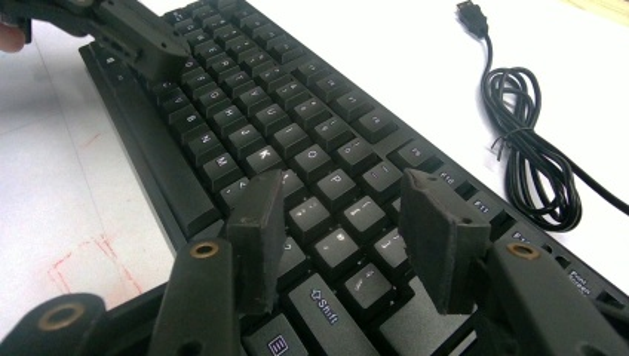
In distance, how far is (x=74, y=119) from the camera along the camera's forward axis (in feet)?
0.683

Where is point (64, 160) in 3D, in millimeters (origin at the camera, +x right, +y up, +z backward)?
(-146, 10, -188)

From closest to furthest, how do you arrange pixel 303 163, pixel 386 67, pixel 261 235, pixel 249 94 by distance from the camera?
pixel 261 235 < pixel 303 163 < pixel 249 94 < pixel 386 67

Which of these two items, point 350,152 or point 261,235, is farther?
point 350,152

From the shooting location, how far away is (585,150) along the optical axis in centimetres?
18.2

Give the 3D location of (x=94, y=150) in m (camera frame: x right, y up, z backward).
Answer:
(-0.132, 0.016, -0.192)

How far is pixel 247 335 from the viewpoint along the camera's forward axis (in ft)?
0.370

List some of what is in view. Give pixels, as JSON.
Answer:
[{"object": "USB plug", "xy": [473, 14]}]

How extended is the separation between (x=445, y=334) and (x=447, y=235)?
0.193 ft

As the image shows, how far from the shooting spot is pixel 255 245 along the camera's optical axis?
0.236 ft

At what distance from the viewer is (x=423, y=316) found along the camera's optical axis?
0.113 m

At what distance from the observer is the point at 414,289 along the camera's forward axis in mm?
118

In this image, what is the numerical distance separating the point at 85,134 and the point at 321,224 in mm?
166

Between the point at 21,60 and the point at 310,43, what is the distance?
0.225 metres

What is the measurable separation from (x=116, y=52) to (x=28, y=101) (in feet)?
0.394

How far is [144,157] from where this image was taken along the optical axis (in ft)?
0.552

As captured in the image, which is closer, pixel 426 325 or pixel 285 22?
pixel 426 325

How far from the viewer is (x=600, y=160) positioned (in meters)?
0.178
